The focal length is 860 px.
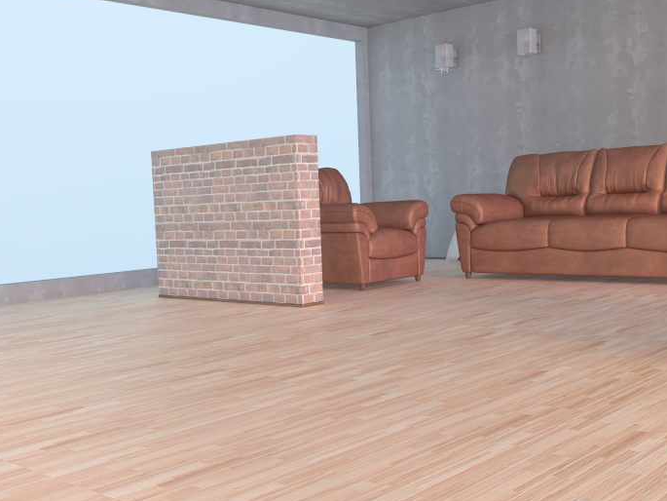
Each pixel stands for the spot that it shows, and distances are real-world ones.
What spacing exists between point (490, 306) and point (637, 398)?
7.67 feet

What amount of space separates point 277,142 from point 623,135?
3.72 m

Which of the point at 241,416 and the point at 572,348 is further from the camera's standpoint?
the point at 572,348

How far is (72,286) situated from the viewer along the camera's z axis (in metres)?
6.60

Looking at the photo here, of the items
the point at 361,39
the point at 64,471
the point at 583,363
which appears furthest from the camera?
the point at 361,39

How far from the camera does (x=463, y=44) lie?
8.68m

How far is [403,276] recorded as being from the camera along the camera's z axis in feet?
21.4

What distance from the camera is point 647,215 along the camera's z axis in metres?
6.01

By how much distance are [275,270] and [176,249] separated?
97 cm

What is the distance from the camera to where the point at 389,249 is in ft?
20.8

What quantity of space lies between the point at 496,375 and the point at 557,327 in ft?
3.82

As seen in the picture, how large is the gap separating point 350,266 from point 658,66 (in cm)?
335

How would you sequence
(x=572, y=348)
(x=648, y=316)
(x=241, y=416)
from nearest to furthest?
1. (x=241, y=416)
2. (x=572, y=348)
3. (x=648, y=316)

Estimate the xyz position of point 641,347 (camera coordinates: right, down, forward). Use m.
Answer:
(1.25, 0.40, 3.59)

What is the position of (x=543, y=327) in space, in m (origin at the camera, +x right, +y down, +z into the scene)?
(1.01, 0.37, 4.22)

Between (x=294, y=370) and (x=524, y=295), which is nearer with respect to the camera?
(x=294, y=370)

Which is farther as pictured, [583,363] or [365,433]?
[583,363]

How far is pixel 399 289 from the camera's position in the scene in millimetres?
6210

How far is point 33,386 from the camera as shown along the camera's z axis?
3.17 m

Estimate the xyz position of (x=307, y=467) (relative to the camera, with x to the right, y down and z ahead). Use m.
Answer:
(-0.06, 0.53, 2.10)

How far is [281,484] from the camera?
1973 millimetres

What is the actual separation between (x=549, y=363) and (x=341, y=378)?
810 mm

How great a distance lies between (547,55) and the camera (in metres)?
8.13
